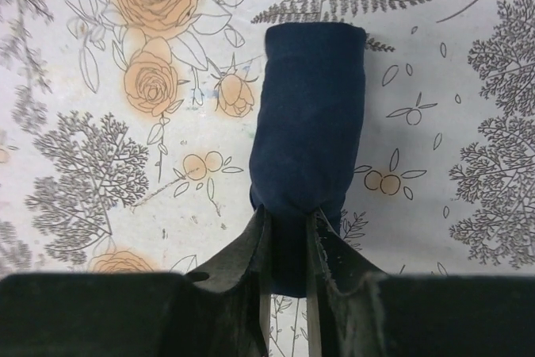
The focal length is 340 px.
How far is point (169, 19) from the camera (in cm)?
15.0
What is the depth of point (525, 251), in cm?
15.6
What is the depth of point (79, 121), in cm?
16.4
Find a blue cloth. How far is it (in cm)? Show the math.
Pixel: (312, 95)
Edges: (287, 294), (320, 23)
Size in the image = √((320 − 287)² + (294 − 23)²) = 273 px
Actual size ≈ 10.4 cm
Depth = focal length × actual size / size in the image = 340 × 10.4 / 273 = 13.0 cm
